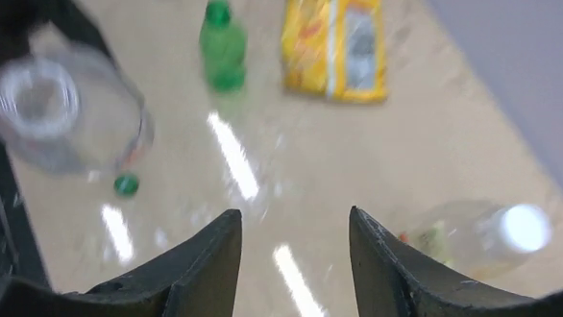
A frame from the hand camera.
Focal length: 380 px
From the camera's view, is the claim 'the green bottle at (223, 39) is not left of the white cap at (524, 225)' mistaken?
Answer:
yes
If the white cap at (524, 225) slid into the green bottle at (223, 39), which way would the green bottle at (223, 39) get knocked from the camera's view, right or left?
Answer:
left
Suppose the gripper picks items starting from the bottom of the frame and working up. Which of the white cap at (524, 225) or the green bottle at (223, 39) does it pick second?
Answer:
the green bottle
